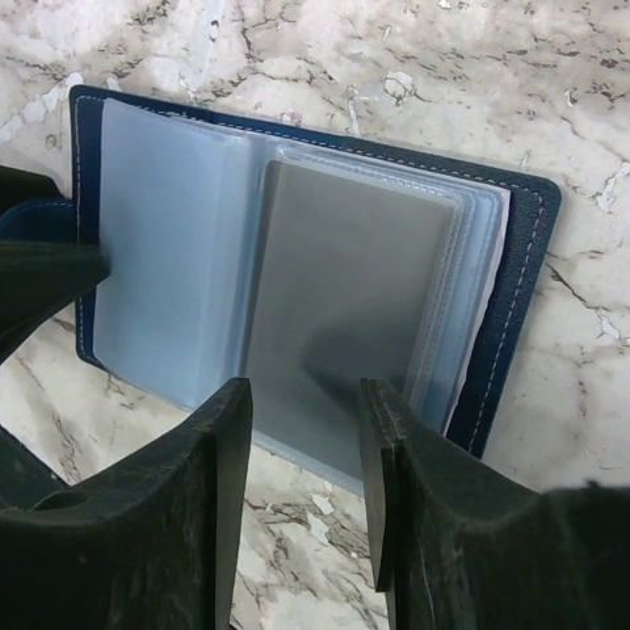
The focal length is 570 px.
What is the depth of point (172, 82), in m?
0.18
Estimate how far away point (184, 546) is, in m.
0.08
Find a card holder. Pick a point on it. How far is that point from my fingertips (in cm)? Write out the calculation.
Where the fingertips would meet: at (306, 389), depth ~ 14.9 cm
Card holder: at (314, 250), depth ~ 16.0 cm
Ahead = object depth - fingertip depth = 16.0 - 14.9 = 1.1 cm
Right of the fingertips ~ 0.2 cm
Down from the fingertips ~ -3.8 cm
Distance = sqrt(ahead**2 + right**2 + down**2) = sqrt(1.1**2 + 0.2**2 + (-3.8)**2) = 4.0 cm
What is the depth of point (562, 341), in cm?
14.5
